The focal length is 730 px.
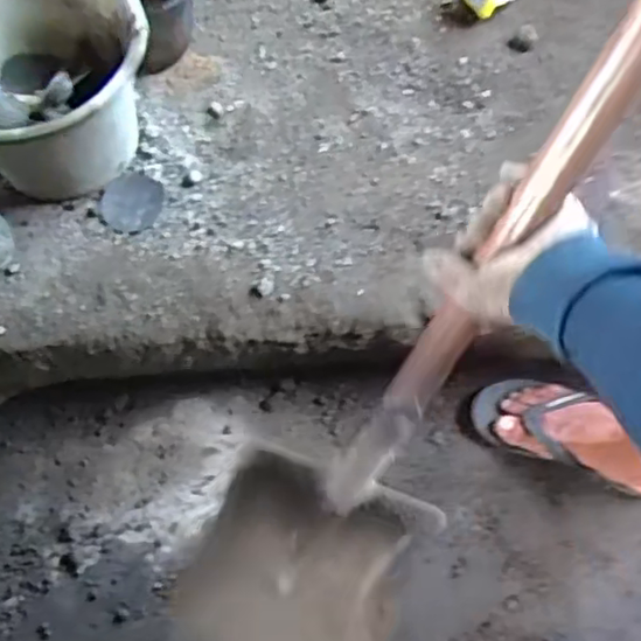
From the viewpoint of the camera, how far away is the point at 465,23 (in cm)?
103.3

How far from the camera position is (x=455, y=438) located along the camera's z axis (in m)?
1.025

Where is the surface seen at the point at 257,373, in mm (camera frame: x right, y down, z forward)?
(-91, 75, 1033)

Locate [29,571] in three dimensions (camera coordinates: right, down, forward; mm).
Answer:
(-384, 331, 934)

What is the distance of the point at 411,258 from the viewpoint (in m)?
0.887

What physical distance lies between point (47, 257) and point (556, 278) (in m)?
0.611

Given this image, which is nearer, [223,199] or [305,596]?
[305,596]

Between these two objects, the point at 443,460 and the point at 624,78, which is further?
the point at 443,460

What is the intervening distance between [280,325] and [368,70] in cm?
37.7

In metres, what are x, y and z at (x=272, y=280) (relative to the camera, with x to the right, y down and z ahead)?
(-0.058, -0.047, 0.869)

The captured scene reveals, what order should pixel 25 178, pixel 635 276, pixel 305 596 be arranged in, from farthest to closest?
pixel 25 178 → pixel 305 596 → pixel 635 276

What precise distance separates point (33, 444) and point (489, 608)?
2.128 ft

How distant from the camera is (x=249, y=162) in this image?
94.2cm

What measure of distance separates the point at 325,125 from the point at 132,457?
1.699ft

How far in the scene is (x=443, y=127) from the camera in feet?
3.164

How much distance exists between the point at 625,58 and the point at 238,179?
0.520 metres

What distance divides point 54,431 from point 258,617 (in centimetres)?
41.3

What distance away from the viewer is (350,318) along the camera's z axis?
88.7 centimetres

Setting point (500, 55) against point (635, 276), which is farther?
point (500, 55)

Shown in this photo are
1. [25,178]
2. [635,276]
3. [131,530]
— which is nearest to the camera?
[635,276]

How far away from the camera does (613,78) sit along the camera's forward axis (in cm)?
51.8

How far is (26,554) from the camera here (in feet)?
3.090

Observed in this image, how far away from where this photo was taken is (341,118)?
96.9 cm
